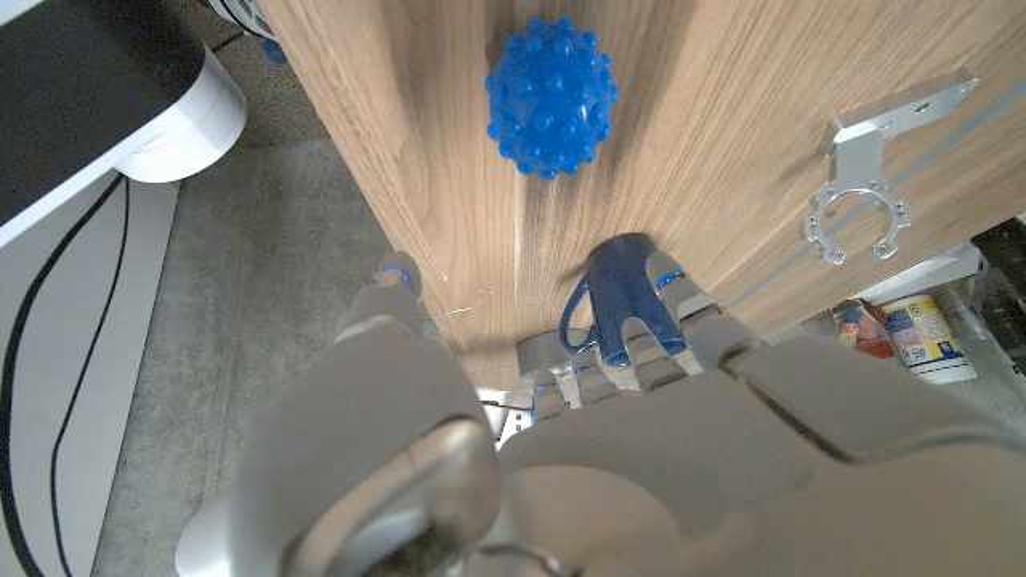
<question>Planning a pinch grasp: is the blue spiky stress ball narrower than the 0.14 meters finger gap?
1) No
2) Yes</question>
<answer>2</answer>
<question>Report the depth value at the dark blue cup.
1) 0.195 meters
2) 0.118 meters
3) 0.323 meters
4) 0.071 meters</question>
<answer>3</answer>
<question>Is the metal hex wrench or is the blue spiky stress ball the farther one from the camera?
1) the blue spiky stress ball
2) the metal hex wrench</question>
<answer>2</answer>
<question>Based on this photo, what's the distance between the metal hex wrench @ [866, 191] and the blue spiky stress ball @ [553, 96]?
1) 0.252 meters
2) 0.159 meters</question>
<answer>1</answer>
